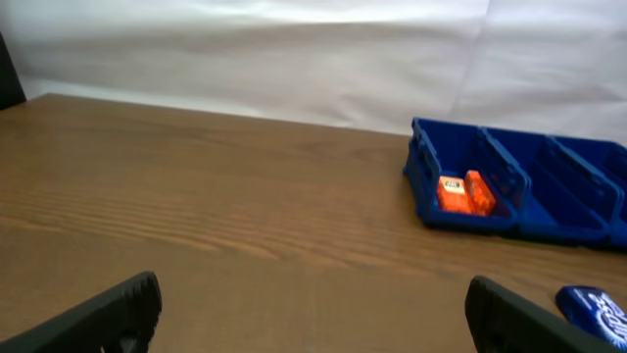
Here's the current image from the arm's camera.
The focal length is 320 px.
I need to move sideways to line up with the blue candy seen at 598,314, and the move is 23.9cm right.
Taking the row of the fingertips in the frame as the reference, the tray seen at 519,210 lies above it.
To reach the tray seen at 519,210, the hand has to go right.
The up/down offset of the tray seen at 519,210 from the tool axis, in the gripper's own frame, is 11.4cm down.
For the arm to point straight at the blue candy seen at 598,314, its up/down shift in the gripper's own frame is 14.9cm down.
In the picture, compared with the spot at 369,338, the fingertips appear higher.
